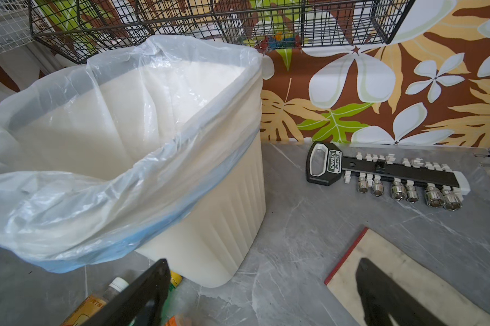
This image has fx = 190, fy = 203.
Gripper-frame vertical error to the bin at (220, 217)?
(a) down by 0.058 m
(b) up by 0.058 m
a
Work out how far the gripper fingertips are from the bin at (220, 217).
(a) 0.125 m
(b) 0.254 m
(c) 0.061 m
a
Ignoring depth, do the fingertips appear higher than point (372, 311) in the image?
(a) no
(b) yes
b
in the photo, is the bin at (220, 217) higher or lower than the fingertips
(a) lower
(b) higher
b
